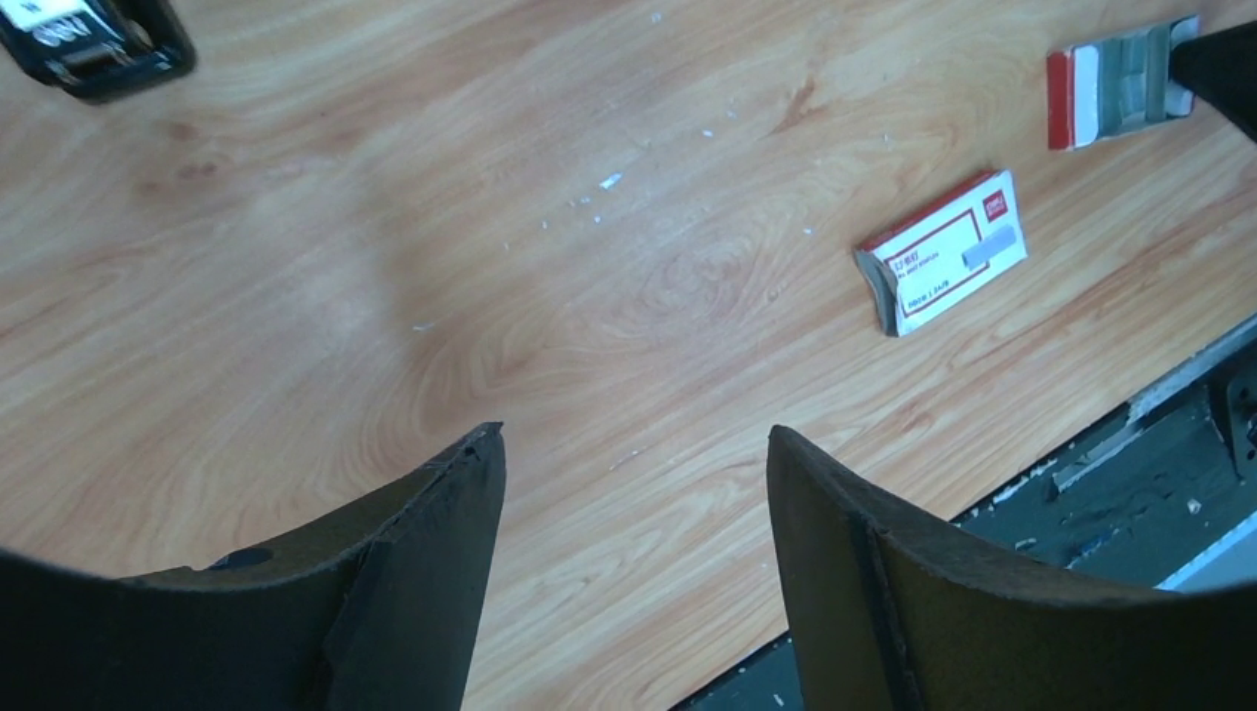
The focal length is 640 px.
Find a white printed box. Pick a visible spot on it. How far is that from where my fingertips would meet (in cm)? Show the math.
Where the fingertips would meet: at (634, 436), depth ~ 14.9 cm
White printed box: at (927, 262), depth ~ 24.8 cm
Forward = object depth - fingertip depth = 24.8 - 14.9 = 9.9 cm
Right of the fingertips ~ 11.3 cm
Down from the fingertips ~ -5.6 cm
Straight-line distance = sqrt(forward**2 + right**2 + down**2) = sqrt(9.9**2 + 11.3**2 + (-5.6)**2) = 16.0 cm
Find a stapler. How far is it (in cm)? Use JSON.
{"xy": [103, 48], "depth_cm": 14.6}
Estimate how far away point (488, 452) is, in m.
0.13
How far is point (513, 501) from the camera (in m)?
0.24
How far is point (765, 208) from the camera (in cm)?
23.5
